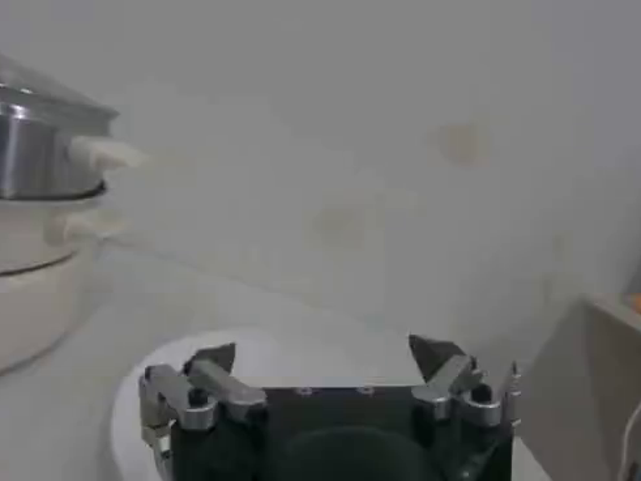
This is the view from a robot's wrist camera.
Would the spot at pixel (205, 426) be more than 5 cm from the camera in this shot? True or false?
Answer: true
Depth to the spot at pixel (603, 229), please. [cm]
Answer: 68.3 cm
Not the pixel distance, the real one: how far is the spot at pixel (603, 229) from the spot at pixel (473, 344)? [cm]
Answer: 27.3 cm
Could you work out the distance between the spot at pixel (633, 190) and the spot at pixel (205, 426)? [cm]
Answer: 77.0 cm
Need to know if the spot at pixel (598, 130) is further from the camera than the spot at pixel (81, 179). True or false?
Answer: true
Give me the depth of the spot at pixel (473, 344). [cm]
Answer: 71.8 cm
